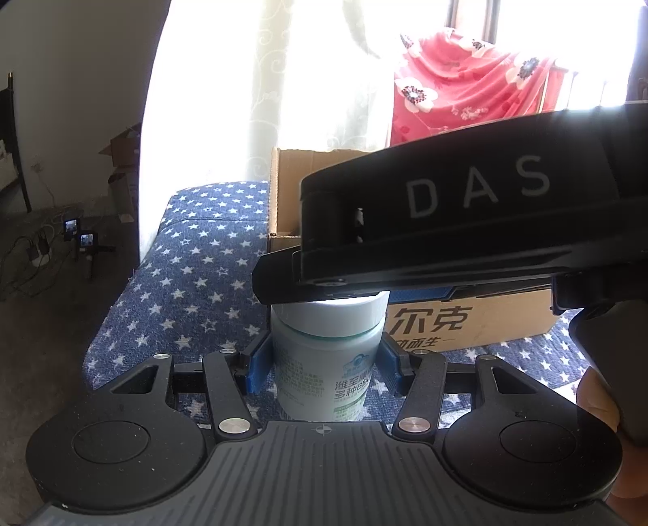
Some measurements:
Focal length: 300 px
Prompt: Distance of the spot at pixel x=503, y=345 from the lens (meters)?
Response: About 0.257 m.

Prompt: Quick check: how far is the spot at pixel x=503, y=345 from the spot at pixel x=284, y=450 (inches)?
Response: 10.9 in or so.

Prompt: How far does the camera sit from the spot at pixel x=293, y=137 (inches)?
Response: The depth is 37.2 in.

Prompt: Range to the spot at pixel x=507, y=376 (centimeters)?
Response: I'd say 7.8 cm.

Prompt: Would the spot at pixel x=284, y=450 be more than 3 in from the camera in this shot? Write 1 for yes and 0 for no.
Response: 0

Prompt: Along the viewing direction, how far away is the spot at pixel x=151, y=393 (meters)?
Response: The camera is 0.068 m from the spot at pixel x=151, y=393.

